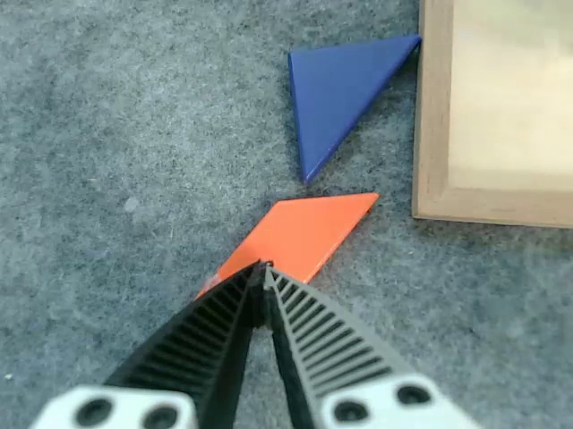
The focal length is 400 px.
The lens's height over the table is 0.139 m.
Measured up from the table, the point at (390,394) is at 0.062 m.
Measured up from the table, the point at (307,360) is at 0.053 m.
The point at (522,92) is 0.000 m above the table.
